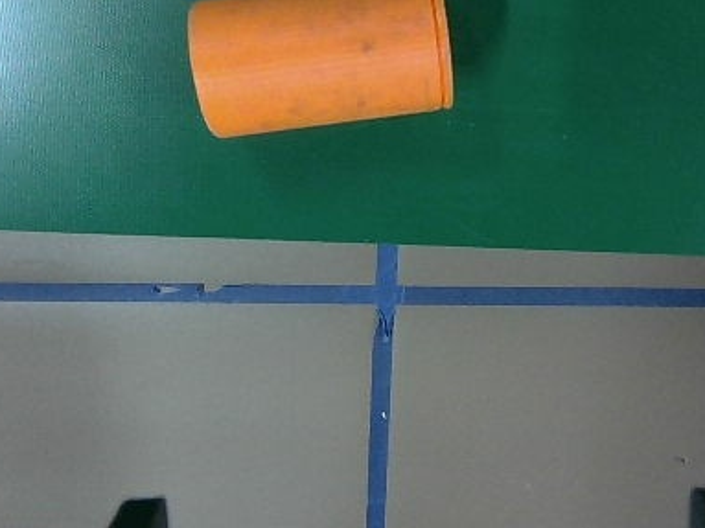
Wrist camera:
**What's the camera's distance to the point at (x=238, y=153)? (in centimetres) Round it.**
Roughly 31 cm.

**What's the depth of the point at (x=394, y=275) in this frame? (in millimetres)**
Roughly 411 mm.

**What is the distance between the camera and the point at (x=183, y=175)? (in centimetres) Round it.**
Roughly 31 cm.

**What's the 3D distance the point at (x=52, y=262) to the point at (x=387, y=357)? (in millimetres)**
Roughly 168 mm.

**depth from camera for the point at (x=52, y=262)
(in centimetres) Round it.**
Roughly 41 cm.

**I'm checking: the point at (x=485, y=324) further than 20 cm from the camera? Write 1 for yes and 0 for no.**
1

